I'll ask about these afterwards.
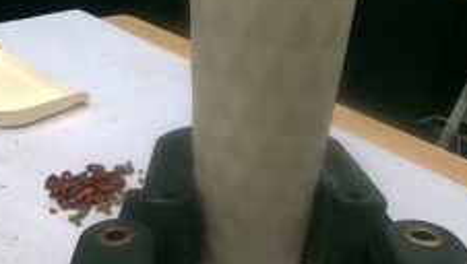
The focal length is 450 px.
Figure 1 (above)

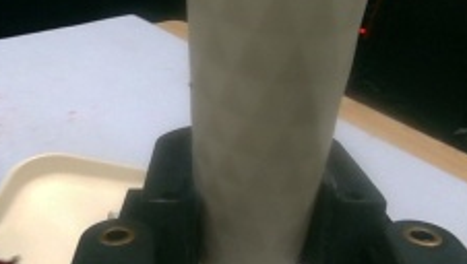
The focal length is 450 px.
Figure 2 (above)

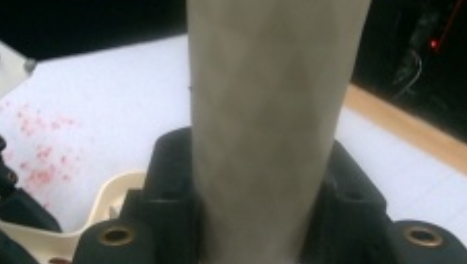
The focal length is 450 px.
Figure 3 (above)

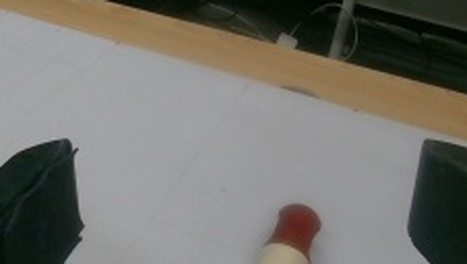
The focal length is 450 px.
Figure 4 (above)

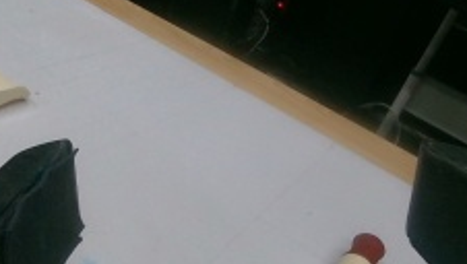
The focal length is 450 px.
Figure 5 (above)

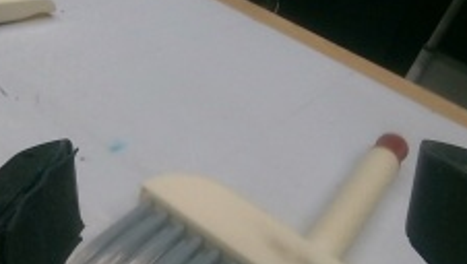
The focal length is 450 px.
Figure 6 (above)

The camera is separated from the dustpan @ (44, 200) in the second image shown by 31.2 cm.
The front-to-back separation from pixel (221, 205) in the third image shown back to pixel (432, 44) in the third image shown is 178.2 cm.
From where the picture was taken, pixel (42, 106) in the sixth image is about 26.4 cm away.
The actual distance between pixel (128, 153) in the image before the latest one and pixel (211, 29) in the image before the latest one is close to 126.6 cm.
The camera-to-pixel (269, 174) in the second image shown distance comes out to 7.5 cm.
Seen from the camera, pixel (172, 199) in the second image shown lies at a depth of 7.8 cm.
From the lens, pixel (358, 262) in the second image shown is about 8.1 cm away.
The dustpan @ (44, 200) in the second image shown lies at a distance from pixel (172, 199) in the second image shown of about 26.8 cm.
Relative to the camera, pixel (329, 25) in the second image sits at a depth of 6.2 cm.
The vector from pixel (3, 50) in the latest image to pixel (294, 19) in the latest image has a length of 184.7 cm.
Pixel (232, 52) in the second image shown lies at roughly 6.4 cm from the camera.
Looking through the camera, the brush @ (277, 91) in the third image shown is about 6.6 cm away.
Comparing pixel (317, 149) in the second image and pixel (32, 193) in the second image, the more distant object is pixel (32, 193) in the second image.
